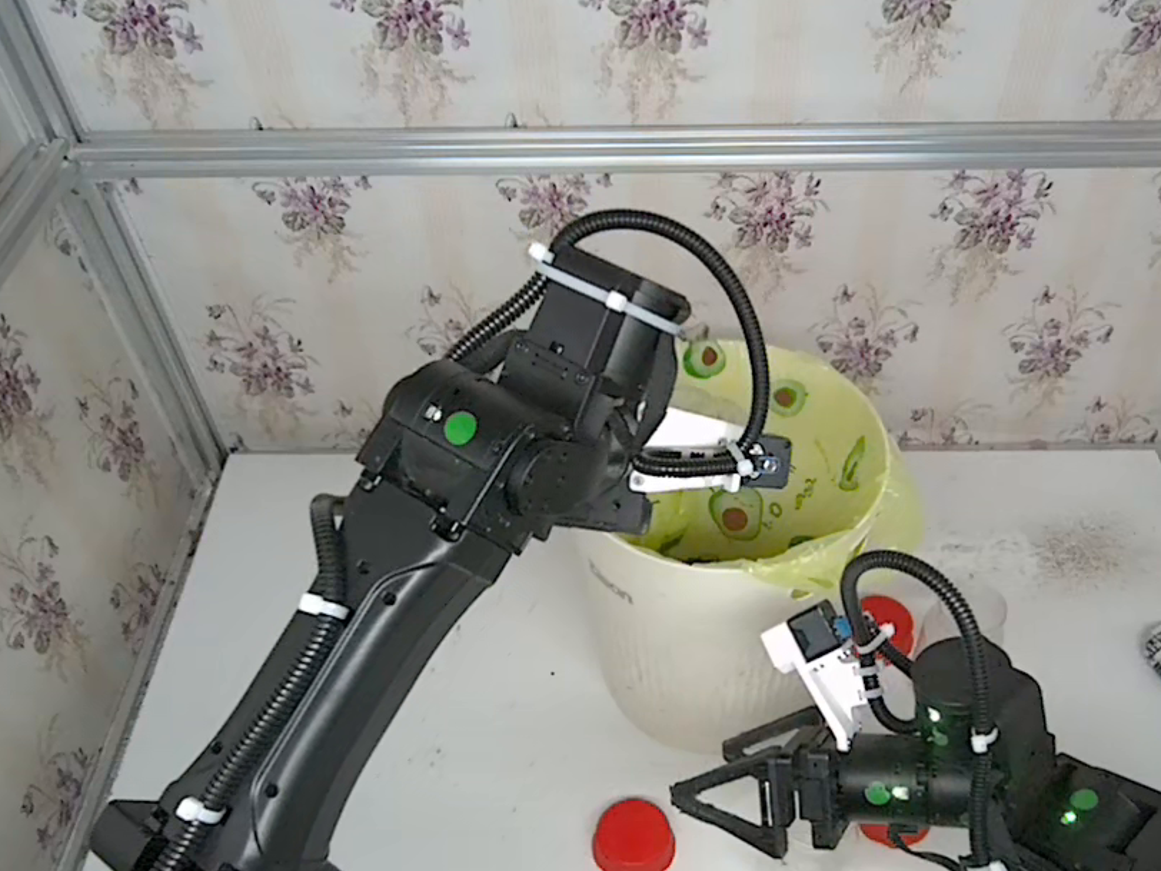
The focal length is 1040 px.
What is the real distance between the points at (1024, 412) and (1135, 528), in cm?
18.7
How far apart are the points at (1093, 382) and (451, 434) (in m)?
0.971
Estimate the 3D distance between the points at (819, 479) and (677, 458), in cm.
34.9
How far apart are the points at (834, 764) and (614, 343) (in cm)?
30.4
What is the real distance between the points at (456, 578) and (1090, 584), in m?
0.857
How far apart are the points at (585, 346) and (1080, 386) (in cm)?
90.2
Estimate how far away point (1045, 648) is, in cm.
107.7
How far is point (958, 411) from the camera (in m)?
1.249
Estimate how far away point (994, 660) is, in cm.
59.9
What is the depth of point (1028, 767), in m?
0.599
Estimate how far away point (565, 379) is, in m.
0.495
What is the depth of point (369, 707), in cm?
44.9
